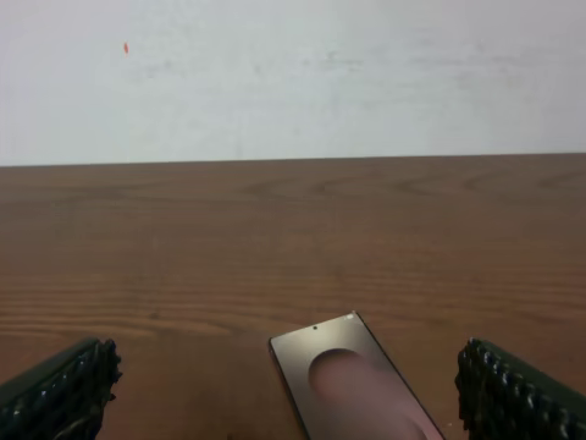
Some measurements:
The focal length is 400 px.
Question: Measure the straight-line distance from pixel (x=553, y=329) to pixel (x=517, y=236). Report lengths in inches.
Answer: 5.4 inches or so.

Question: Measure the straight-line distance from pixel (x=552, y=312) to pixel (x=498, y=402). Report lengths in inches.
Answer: 12.2 inches or so.

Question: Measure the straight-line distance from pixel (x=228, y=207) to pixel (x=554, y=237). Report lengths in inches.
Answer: 14.5 inches or so.

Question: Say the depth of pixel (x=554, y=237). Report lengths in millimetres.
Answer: 427 millimetres, roughly.

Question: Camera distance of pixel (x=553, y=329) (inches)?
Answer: It's roughly 12.5 inches from the lens.

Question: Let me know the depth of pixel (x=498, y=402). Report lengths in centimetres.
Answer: I'd estimate 8.1 centimetres.

